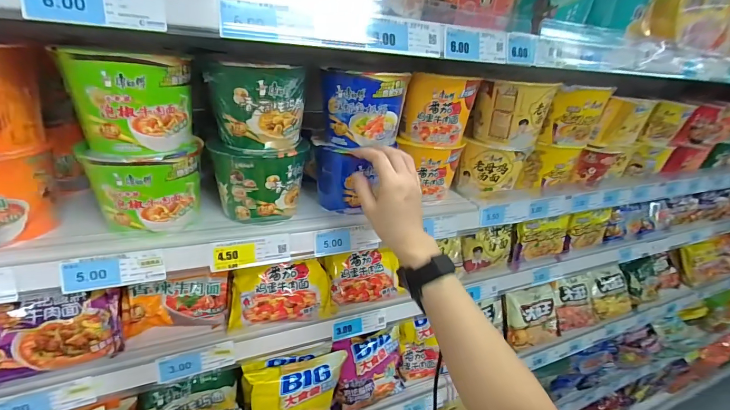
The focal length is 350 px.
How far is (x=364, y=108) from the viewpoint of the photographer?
45.8 centimetres

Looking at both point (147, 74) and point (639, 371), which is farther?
point (639, 371)

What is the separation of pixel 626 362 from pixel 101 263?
147.0cm

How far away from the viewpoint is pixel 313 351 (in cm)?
64.3

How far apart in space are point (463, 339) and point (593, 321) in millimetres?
799

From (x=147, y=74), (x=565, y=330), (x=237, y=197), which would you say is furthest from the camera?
(x=565, y=330)

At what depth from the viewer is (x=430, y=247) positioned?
0.393 metres

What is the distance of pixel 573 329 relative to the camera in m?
0.901

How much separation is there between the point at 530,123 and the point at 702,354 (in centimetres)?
142.1

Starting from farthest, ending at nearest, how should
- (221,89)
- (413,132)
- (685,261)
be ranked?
1. (685,261)
2. (413,132)
3. (221,89)

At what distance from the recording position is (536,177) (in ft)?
2.266

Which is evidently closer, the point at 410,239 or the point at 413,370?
the point at 410,239

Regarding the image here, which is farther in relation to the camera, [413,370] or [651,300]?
[651,300]

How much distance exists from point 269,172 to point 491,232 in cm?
46.9

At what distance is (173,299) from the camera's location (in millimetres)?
514

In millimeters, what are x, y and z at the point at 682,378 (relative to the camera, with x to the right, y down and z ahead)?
(1340, 730, 1468)

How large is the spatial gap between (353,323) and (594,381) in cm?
99.2

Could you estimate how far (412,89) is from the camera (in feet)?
1.741

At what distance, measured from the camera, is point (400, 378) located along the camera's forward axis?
0.726 m

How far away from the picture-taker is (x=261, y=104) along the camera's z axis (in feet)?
1.358

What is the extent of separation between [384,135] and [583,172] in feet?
1.677

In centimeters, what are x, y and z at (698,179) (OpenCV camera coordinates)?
(98.8, -7.4, 103.1)

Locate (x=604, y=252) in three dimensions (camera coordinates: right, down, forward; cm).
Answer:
(64.6, 12.9, 93.9)
